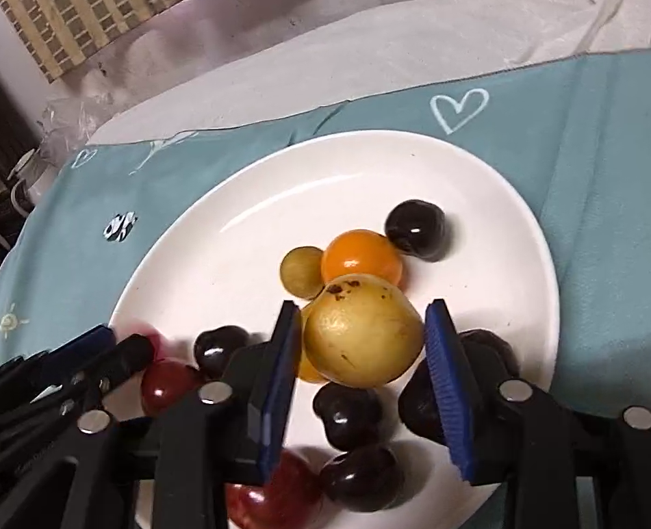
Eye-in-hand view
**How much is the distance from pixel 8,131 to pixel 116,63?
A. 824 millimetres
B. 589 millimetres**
B.

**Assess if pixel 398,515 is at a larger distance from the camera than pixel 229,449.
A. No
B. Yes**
B.

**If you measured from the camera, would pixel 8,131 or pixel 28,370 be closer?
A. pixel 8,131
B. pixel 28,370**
B.

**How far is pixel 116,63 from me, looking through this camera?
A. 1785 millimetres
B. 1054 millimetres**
B.

